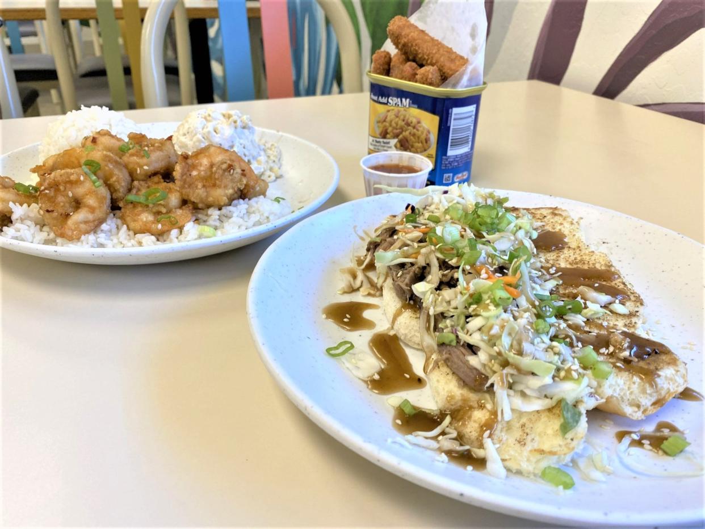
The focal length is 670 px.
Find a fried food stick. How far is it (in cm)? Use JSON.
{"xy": [424, 47], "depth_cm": 53.2}
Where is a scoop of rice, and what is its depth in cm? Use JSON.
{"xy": [83, 128], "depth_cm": 52.5}
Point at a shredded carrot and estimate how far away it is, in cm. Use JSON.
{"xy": [503, 279], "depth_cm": 39.2}
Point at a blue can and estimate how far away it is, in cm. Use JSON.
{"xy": [425, 124], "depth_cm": 52.5}
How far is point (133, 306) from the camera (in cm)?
43.4
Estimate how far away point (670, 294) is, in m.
0.440
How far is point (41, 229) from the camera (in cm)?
46.5
